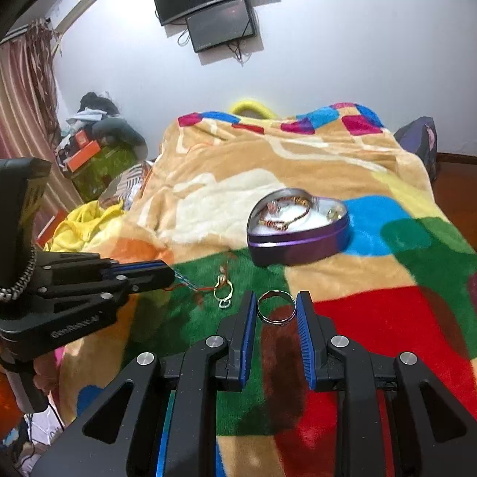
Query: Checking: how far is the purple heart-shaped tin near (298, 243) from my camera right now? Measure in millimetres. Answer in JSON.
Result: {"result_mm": 193}
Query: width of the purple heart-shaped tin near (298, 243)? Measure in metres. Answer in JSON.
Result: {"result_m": 0.096}
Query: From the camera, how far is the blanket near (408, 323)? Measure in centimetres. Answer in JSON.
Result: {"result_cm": 13.6}
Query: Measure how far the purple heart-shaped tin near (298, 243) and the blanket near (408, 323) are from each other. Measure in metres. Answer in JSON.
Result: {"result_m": 0.111}
